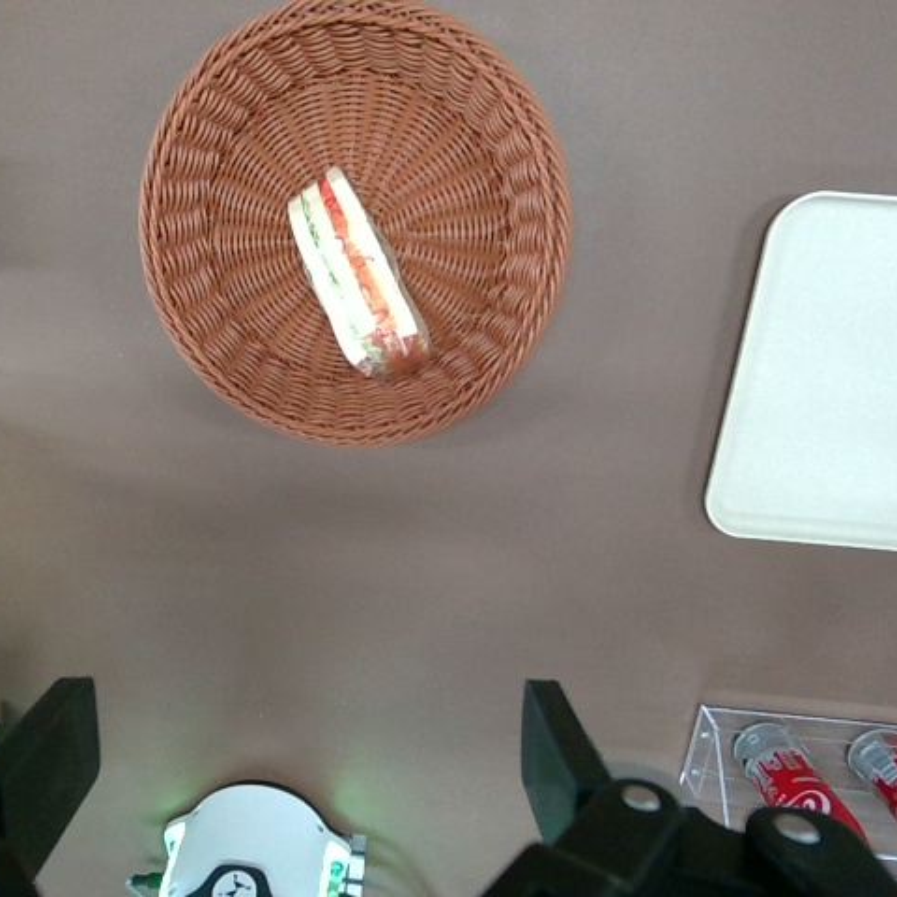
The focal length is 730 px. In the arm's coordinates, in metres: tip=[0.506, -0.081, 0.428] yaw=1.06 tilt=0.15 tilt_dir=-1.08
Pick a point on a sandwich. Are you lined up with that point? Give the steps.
Sandwich: at (359, 271)
Going straight down, the gripper lands at: (393, 370)
Error right in the image ≈ -0.018 m
Error up in the image ≈ 0.078 m
Image right, in the arm's axes = (cos(yaw), sin(yaw)) = (cos(1.06), sin(1.06)) = (0.489, 0.872)
Image up, in the arm's axes = (-sin(yaw), cos(yaw)) = (-0.872, 0.489)
Move = error right · image right + error up · image up = -0.018 · (0.489, 0.872) + 0.078 · (-0.872, 0.489) = (-0.077, 0.022) m
Goal = tip + move = (0.506, -0.081) + (-0.077, 0.022) = (0.429, -0.059) m
Length of the move = √((-0.077)² + 0.022²) = 0.080 m
Lined up (within 0.02 m)? 0.080 ≥ 0.02, so no
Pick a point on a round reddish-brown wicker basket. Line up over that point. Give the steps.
Round reddish-brown wicker basket: at (217, 281)
Going straight down, the gripper lands at: (393, 370)
Error right in the image ≈ -0.131 m
Error up in the image ≈ 0.069 m
Image right, in the arm's axes = (cos(yaw), sin(yaw)) = (cos(1.06), sin(1.06)) = (0.489, 0.872)
Image up, in the arm's axes = (-sin(yaw), cos(yaw)) = (-0.872, 0.489)
Move = error right · image right + error up · image up = -0.131 · (0.489, 0.872) + 0.069 · (-0.872, 0.489) = (-0.124, -0.080) m
Goal = tip + move = (0.506, -0.081) + (-0.124, -0.080) = (0.382, -0.161) m
Length of the move = √((-0.124)² + (-0.080)²) = 0.148 m
Lined up before moving (within 0.02 m)? 0.148 ≥ 0.02, so no
